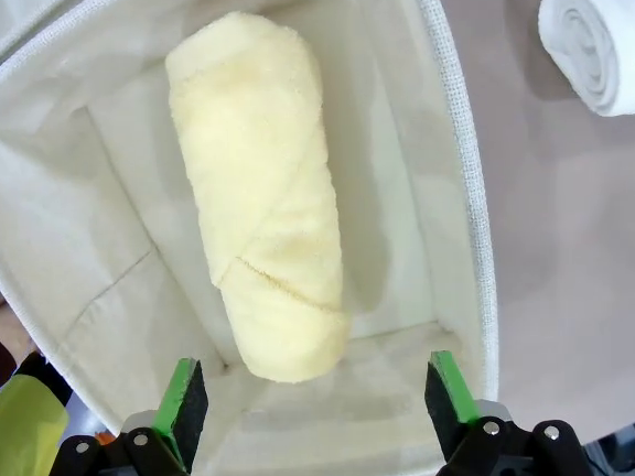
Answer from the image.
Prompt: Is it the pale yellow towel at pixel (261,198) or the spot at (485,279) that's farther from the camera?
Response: The pale yellow towel at pixel (261,198) is more distant.

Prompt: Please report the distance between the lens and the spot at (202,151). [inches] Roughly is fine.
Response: Looks like 8 inches.

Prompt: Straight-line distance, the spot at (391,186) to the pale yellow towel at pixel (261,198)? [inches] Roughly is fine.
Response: Close to 4 inches.

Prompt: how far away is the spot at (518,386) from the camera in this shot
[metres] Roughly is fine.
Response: Roughly 0.36 metres.

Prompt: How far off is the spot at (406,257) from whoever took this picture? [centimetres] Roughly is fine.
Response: Around 29 centimetres.

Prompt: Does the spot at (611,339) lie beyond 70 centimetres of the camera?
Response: No.

